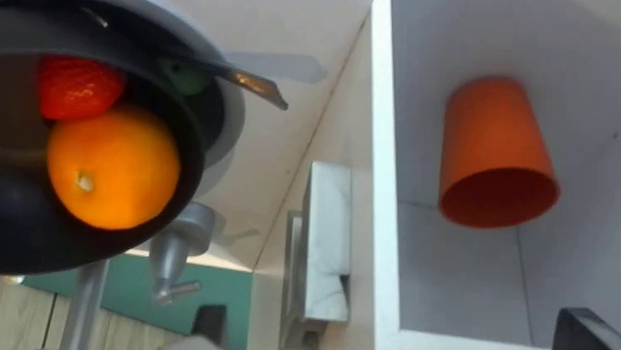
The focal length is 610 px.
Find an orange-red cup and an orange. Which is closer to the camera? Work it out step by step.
Orange-red cup: at (500, 190), depth ≈ 43.3 cm
Orange: at (114, 152), depth ≈ 32.7 cm
Comparison: 32.7 < 43.3
Closer: orange
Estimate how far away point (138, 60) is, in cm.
28.2
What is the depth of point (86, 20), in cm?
28.3
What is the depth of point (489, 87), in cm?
42.1
